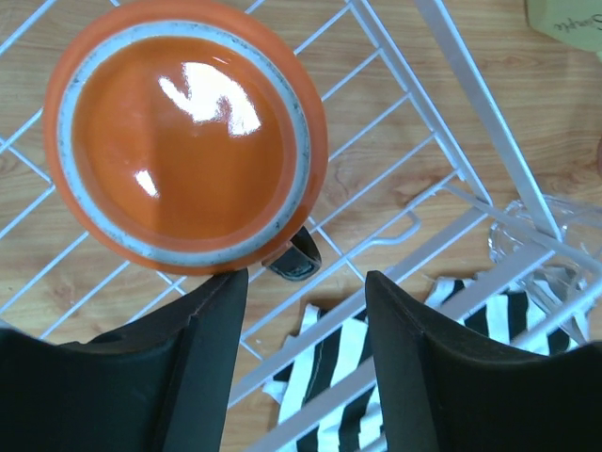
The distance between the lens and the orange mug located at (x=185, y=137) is 10.6 cm.
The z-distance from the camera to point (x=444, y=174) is 26.1 cm.
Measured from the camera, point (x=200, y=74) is 10.0 cm away.
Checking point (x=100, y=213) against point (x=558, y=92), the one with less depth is point (x=100, y=213).
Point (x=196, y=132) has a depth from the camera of 10.5 cm.
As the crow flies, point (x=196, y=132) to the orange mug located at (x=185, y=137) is 0.3 cm.
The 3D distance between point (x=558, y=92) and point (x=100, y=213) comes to 29.1 cm.
